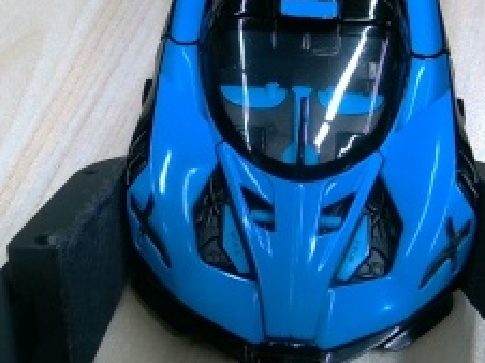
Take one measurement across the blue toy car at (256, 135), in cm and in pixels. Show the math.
Real span ≈ 6.1 cm
Opposite edges: (134, 135), (464, 135)
Span in pixels = 464 − 134 = 330 px
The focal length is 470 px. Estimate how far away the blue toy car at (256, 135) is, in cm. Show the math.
Distance = focal length × real span / span in pixels = 470 × 6.1 / 330 = 8.7 cm
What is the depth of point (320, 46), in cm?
8.7
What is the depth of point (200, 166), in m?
0.083
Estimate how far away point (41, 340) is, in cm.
6.3
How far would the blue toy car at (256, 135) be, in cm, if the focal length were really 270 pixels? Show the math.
Distance = focal length × real span / span in pixels = 270 × 6.1 / 330 = 5.0 cm
